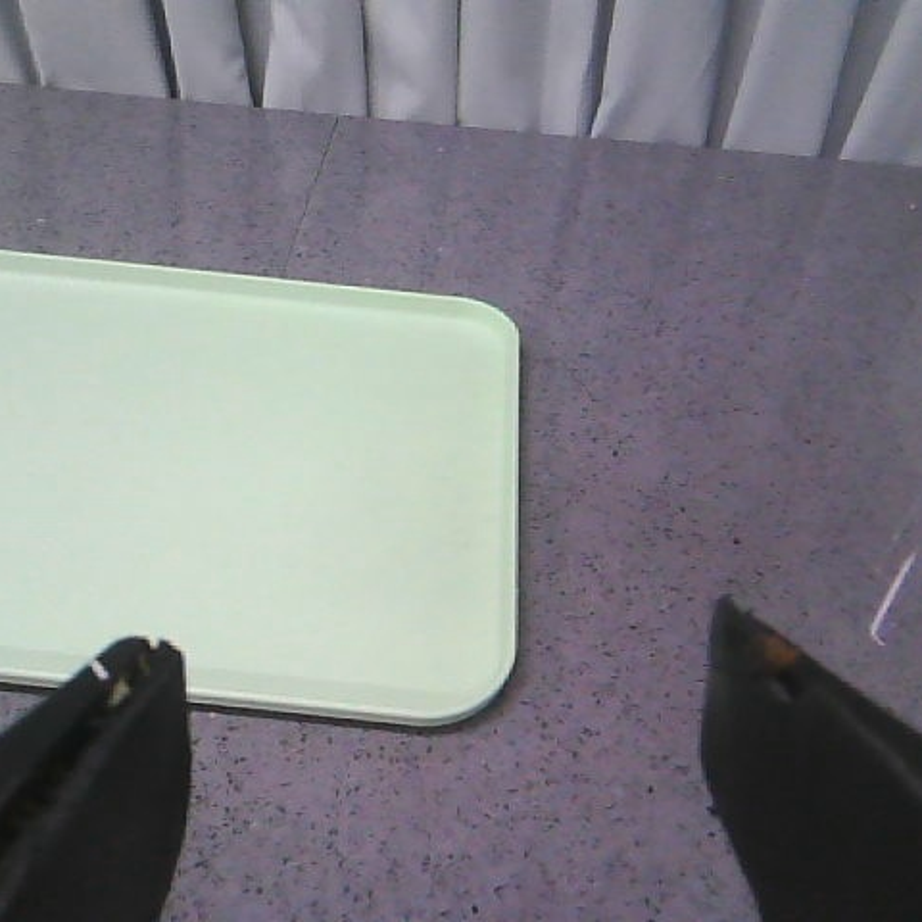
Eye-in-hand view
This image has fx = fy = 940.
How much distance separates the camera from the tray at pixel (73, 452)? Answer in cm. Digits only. 42.4
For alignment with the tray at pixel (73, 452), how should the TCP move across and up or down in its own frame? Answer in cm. 16.0 to the left, 8.4 down
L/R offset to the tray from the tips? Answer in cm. 16.0 to the left
